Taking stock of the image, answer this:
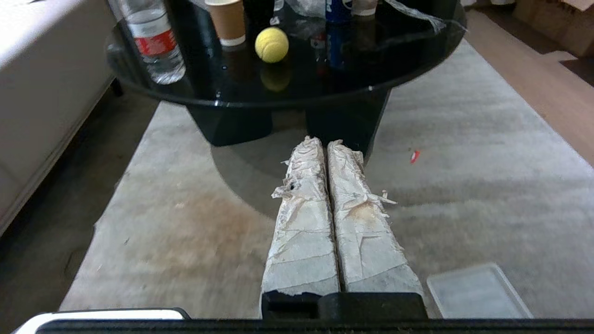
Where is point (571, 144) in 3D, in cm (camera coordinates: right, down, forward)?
(91.4, -8.3, 97.7)

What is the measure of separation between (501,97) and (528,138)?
0.803 feet

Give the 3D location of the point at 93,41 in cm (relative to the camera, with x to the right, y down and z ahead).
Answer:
(-72.9, -46.0, 107.0)

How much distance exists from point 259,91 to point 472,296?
0.643 metres

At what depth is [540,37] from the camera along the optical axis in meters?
1.488

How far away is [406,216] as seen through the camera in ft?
2.703

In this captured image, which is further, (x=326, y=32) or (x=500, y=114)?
(x=500, y=114)

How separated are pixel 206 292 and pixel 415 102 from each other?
1.005m

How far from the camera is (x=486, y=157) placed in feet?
3.130

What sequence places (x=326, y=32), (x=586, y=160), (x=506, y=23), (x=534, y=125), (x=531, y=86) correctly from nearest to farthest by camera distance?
(x=326, y=32), (x=586, y=160), (x=534, y=125), (x=531, y=86), (x=506, y=23)

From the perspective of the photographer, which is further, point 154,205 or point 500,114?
point 500,114

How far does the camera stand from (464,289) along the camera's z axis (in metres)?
0.677

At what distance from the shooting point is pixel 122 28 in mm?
787

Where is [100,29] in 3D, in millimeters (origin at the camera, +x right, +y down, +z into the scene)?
(-734, -525, 1115)

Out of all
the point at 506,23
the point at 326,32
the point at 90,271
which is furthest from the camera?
the point at 506,23

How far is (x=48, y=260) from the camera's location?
0.816 m

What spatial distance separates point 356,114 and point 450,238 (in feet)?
1.346

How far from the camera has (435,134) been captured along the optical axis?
1043mm

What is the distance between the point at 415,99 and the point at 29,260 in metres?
1.379

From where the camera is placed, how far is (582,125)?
3.399ft

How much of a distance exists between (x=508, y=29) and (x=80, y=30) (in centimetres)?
196.4

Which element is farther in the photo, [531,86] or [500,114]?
[531,86]

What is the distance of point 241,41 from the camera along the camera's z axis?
68.0cm
